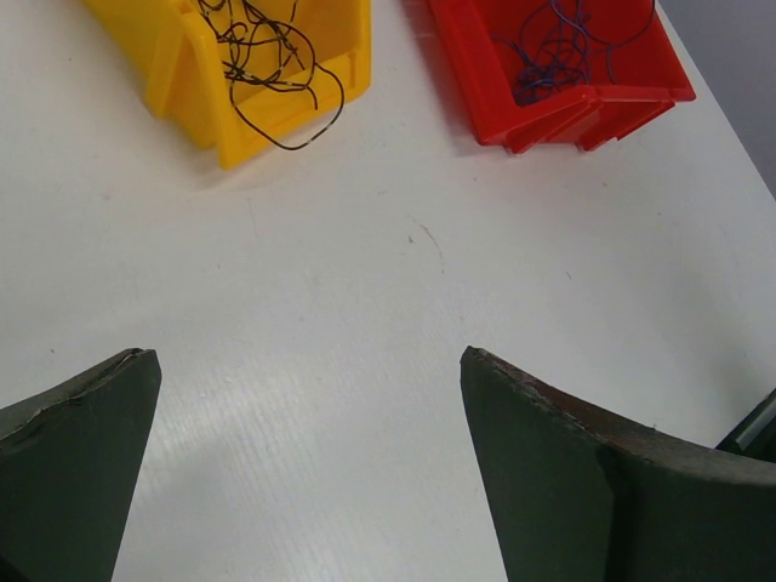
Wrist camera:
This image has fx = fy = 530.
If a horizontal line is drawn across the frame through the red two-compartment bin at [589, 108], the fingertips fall below it.
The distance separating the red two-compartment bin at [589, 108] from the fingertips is 0.310 m.
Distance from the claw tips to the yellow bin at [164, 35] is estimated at 0.176 m.
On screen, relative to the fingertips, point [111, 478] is lower.
